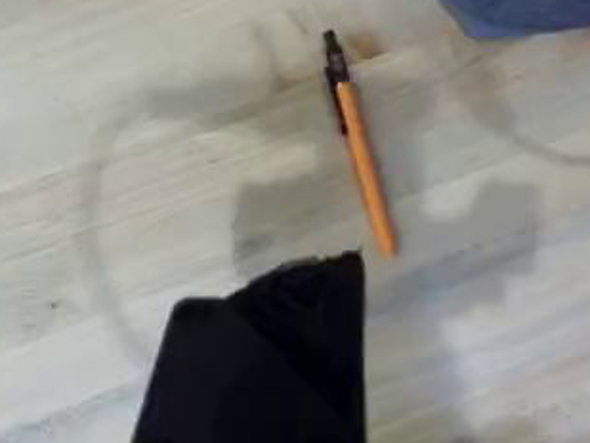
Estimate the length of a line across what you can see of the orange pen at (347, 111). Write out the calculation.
Actual span: about 14.3 cm
Endpoints: (326, 33), (388, 254)
Span in the image = sqrt((388 - 326)^2 + (254 - 33)^2) = 230 px
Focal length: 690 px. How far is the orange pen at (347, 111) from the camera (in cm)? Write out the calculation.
Depth = focal length * actual span / span in the image = 690 * 14.3 / 230 = 42.9 cm
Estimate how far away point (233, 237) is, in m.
0.440
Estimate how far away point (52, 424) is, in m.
0.438
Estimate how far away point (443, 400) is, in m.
0.468
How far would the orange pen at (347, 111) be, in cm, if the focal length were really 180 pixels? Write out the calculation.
Depth = focal length * actual span / span in the image = 180 * 14.3 / 230 = 11.2 cm
